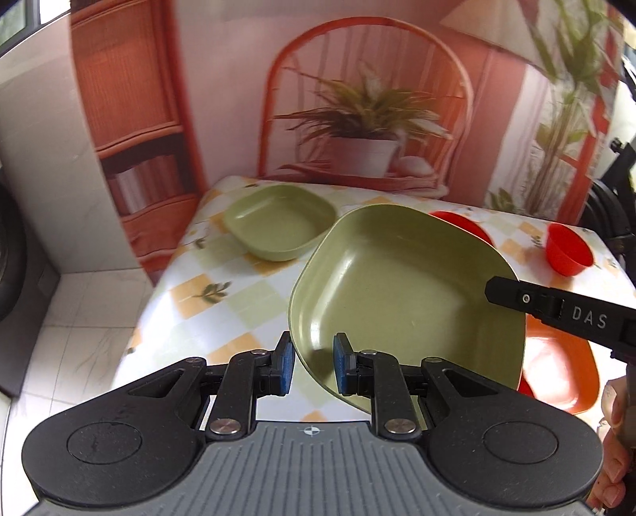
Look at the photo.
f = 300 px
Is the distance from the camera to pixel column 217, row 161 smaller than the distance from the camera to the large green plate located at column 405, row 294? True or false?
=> False
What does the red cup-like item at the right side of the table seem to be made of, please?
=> It looks like plastic.
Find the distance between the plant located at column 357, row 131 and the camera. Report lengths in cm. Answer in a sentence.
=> I'd say 53.6 cm.
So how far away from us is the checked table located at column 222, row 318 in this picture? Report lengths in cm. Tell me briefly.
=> 32.9 cm or so.
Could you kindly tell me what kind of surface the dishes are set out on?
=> A table with a checked, leaf-patterned covering.
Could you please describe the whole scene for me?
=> A black gripper reaches toward a table holding green and red-orange dishes, with one green dish in front of the gripper and a black tool marked "DAS" at the right. Behind the table is a backdrop showing a potted plant on a chair, a lamp and a wooden cabinet. A hand is partly visible at the right edge.
